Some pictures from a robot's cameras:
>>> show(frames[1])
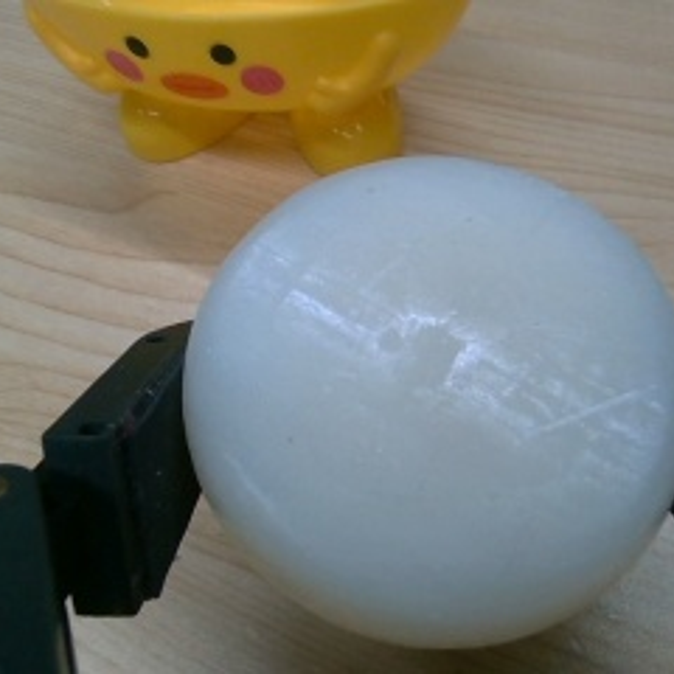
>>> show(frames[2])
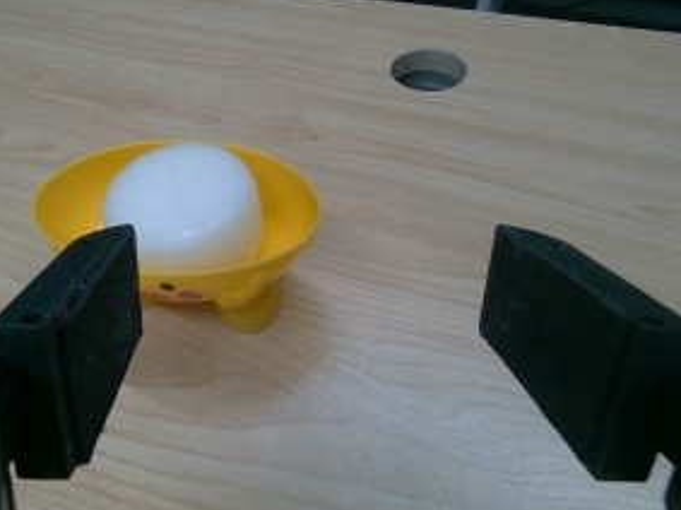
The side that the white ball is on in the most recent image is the left.
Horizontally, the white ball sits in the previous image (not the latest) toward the right.
